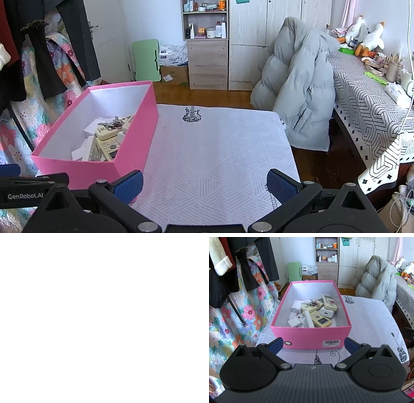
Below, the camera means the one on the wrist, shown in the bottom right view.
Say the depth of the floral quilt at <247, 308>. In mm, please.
720 millimetres

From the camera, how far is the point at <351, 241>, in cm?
131.0 centimetres

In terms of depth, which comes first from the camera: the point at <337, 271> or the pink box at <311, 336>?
the pink box at <311, 336>

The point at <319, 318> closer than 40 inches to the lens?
yes

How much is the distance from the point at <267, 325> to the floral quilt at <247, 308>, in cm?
54.7 centimetres

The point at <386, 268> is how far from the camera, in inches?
23.6 inches

